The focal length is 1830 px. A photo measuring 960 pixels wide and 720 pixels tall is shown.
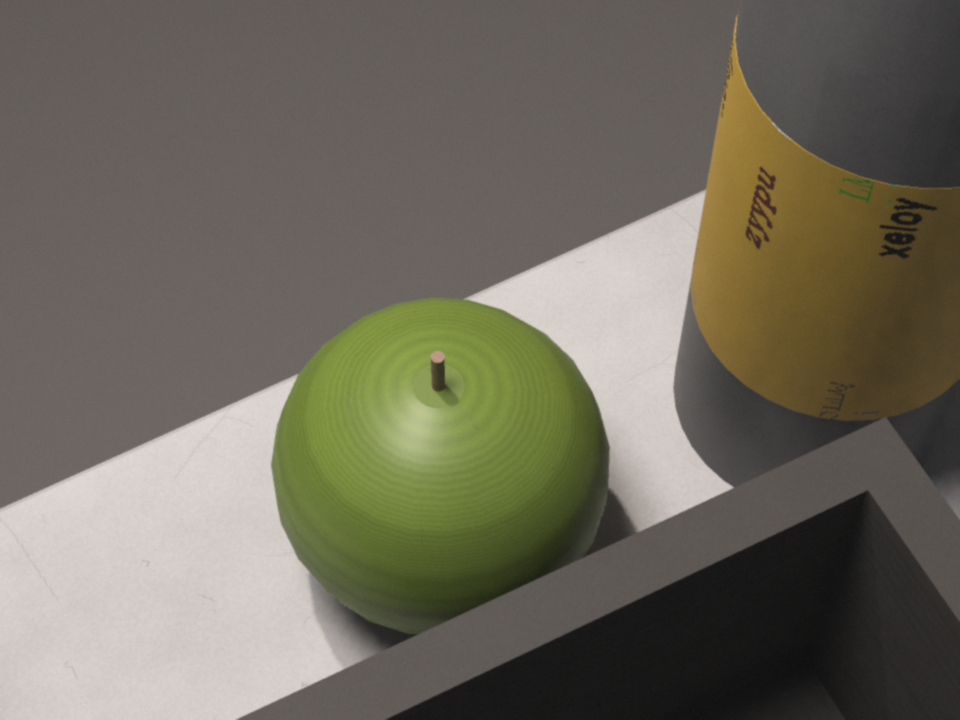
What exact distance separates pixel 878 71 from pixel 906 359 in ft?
0.263

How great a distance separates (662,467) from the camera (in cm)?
39.9

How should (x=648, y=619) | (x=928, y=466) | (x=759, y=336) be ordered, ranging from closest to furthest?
(x=648, y=619) → (x=759, y=336) → (x=928, y=466)

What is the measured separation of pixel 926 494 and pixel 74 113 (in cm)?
122.2

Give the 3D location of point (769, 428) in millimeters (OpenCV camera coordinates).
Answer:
(59, 14, 370)

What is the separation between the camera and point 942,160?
28.9 centimetres

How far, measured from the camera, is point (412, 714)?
11.56 inches

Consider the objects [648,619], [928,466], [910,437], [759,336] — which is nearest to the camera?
[648,619]

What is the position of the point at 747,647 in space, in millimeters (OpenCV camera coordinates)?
(51, 55, 350)

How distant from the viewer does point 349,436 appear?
1.105ft

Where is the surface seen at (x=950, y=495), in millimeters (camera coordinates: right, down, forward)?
(102, 29, 395)

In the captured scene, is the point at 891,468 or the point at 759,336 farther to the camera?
the point at 759,336

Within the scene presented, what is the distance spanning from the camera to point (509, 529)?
335 mm

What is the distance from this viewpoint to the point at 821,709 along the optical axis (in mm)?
366

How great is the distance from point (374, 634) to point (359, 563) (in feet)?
0.143

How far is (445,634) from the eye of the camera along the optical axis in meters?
0.297

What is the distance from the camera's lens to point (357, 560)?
1.111 feet

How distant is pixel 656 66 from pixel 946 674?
119.8 cm

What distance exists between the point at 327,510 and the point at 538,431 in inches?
1.64

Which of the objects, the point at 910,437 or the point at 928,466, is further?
the point at 928,466

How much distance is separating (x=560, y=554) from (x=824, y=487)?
57 mm

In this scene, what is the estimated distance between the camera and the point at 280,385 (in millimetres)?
410
